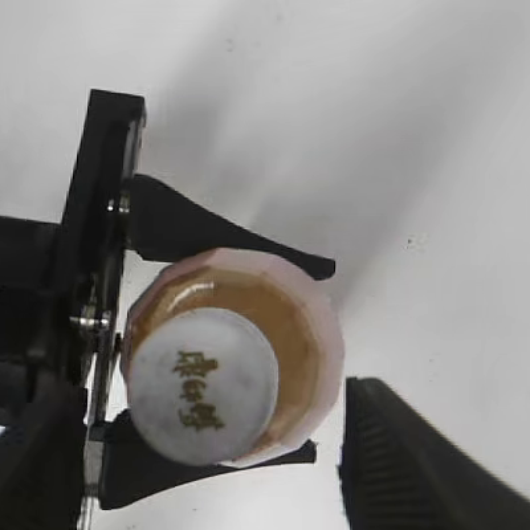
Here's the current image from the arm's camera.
### Tell me the distance between the camera and the bottle near [233, 357]. (in cm) Digits only.
11.8

### Give your best guess for how wide the white cap is. (in cm) Digits only.
2.8

### Please compute the straight-line distance between the bottle near [233, 357] and the white cap near [204, 374]. (in cm) Digits only.
0.6

